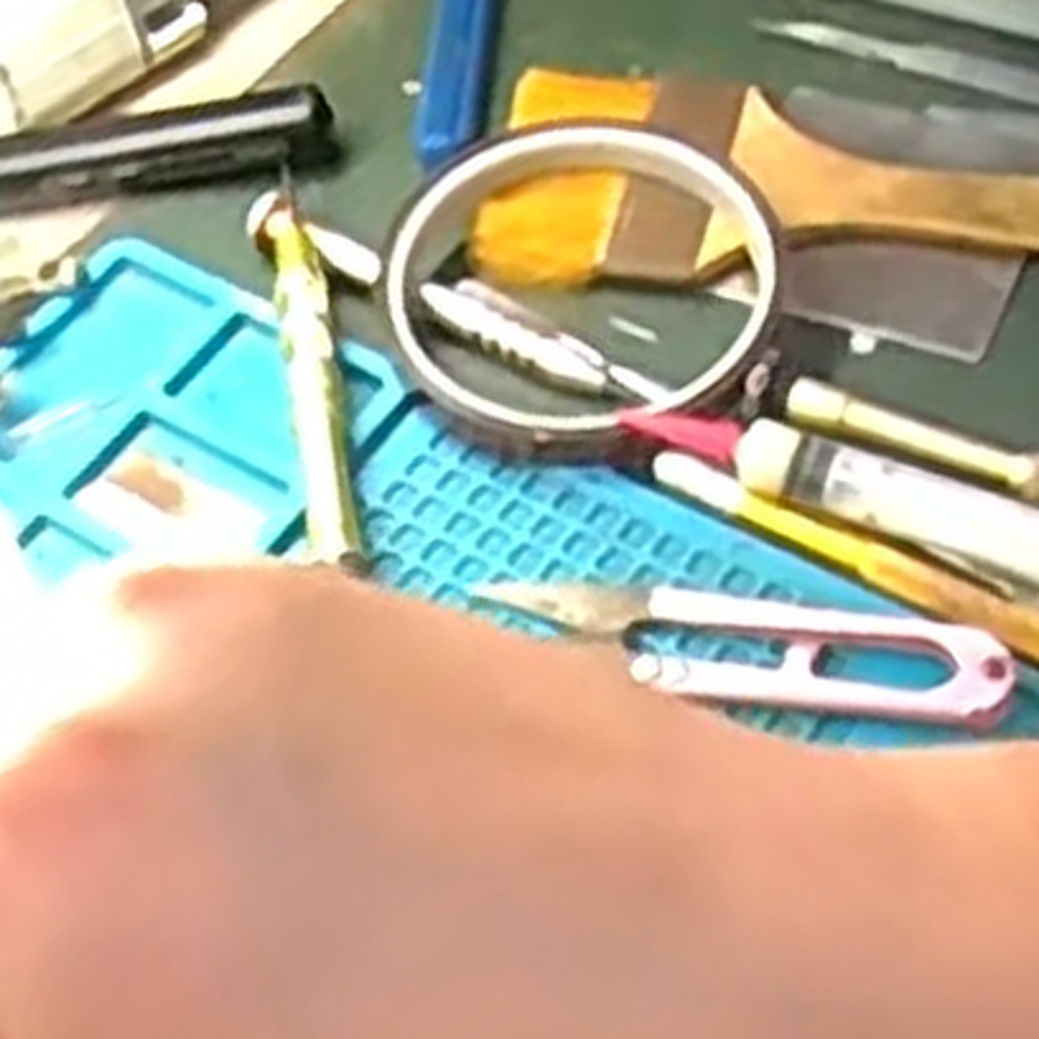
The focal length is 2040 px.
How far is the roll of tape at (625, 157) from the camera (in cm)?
44.5
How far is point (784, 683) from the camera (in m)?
0.377
